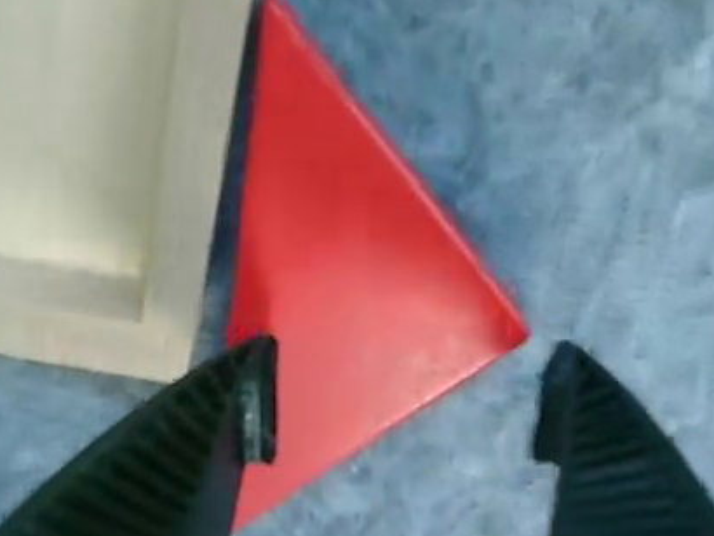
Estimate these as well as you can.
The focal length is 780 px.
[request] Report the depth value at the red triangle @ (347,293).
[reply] It's about 0.124m away.
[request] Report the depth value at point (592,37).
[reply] It's about 0.120m away.
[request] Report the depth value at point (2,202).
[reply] It's about 0.126m away.
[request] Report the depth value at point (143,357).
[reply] It's about 0.129m away.
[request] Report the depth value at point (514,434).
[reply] It's about 0.146m away.
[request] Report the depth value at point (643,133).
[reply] It's about 0.126m away.
